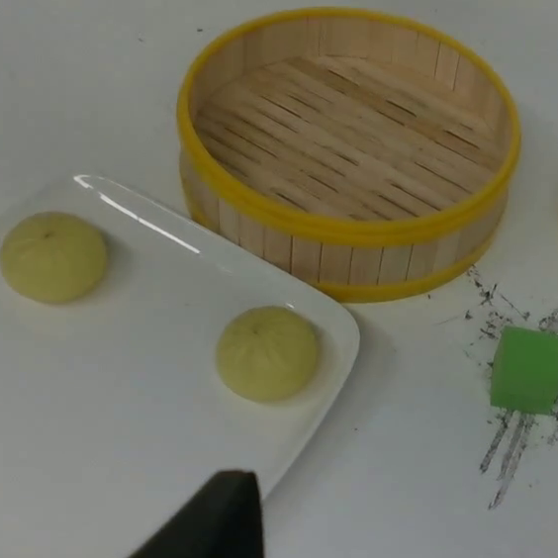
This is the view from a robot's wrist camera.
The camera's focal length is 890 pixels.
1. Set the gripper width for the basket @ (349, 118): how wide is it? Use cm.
22.4 cm.
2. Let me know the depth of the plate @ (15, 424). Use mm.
474 mm.
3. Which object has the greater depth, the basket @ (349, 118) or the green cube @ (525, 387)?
The basket.
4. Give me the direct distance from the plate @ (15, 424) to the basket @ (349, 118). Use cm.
30.0 cm.
